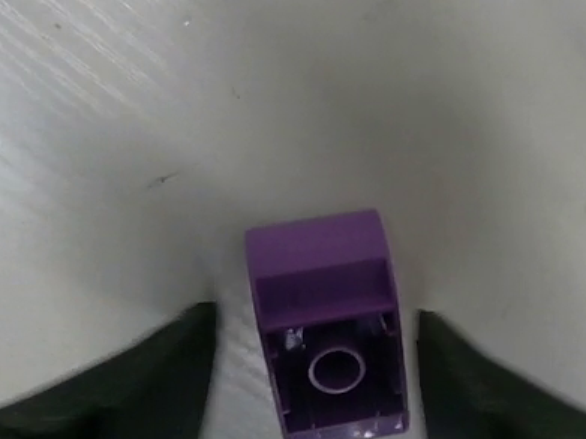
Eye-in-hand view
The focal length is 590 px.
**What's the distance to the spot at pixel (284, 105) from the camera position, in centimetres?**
13.4 centimetres.

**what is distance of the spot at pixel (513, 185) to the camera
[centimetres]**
14.3 centimetres.

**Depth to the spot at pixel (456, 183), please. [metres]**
0.142 metres.

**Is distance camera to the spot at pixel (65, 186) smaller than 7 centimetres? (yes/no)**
No.

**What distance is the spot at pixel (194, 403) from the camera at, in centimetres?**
12.7 centimetres.

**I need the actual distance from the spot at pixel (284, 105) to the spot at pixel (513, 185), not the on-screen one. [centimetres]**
6.0 centimetres.

